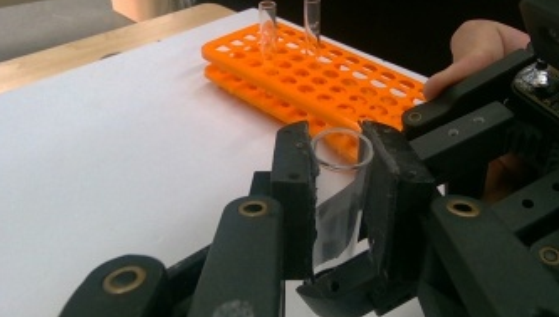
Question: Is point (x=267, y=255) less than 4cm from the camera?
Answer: no

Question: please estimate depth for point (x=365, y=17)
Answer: ~113.3cm

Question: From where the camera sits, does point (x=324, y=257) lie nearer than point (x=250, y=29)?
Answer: yes

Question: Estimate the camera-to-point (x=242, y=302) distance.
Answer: ~5.2cm

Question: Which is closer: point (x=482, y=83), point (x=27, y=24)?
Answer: point (x=482, y=83)

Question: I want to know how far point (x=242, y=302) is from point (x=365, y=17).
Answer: ~121.1cm

